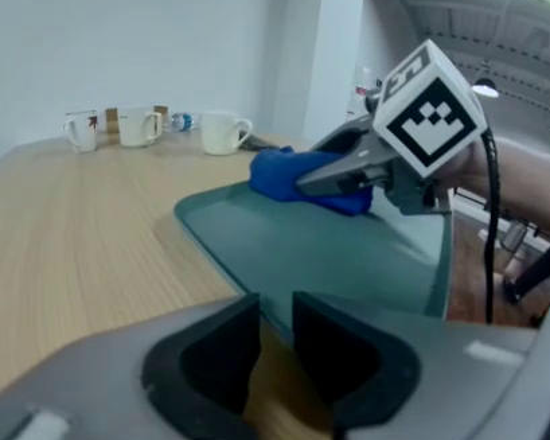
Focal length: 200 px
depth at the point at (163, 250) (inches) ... 6
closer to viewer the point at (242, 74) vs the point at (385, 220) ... point at (385, 220)
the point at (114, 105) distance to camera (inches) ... 23
